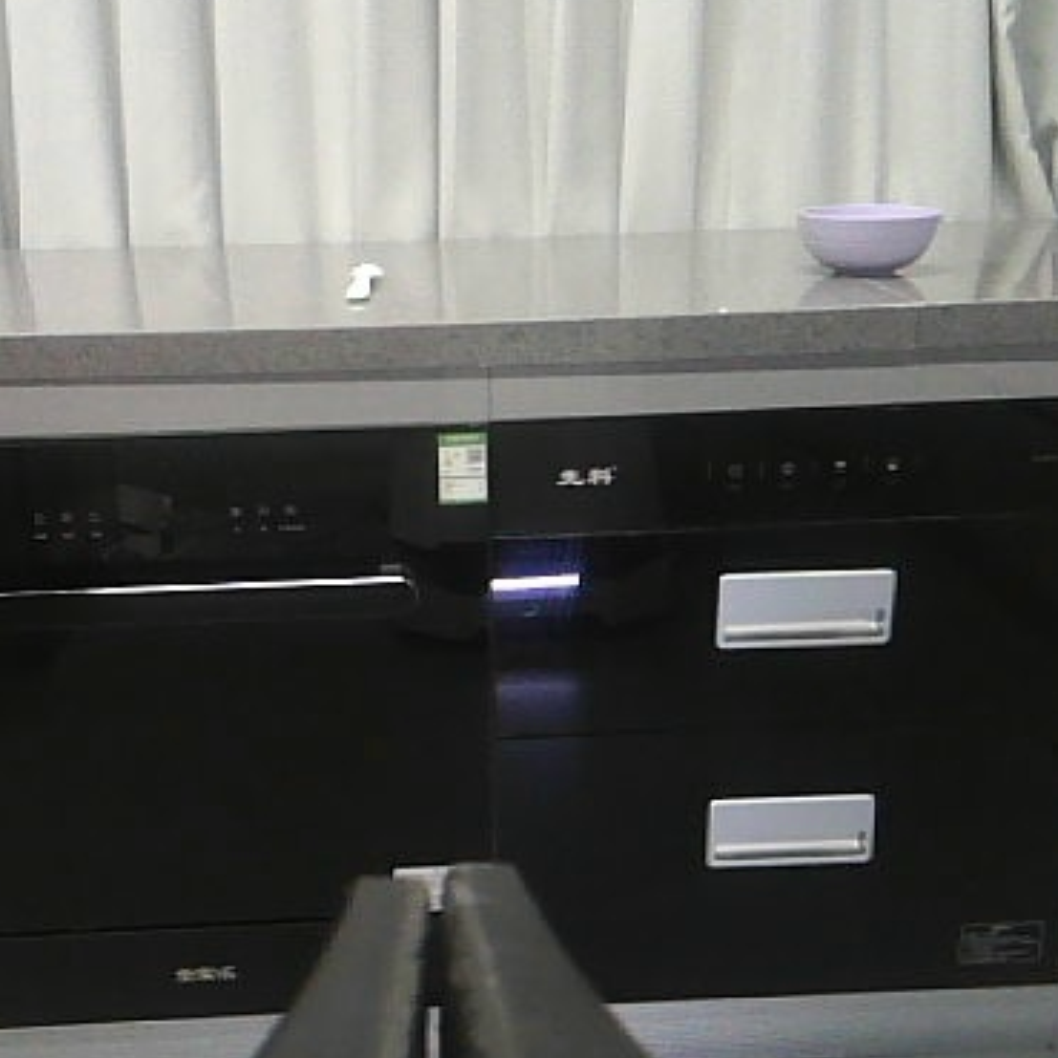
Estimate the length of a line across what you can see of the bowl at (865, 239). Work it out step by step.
True span ~ 11.3 cm
Endpoints: (804, 239), (930, 239)
Apparent span = 930 - 804 = 126 px
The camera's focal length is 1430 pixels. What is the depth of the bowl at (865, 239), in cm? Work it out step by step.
Depth = focal length * true span / apparent span = 1430 * 11.3 / 126 = 128.2 cm
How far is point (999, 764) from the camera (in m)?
1.405
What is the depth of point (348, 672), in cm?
131.1
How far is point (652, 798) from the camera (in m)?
1.374
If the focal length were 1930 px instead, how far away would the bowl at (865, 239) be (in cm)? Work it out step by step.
Depth = focal length * true span / apparent span = 1930 * 11.3 / 126 = 173.1 cm
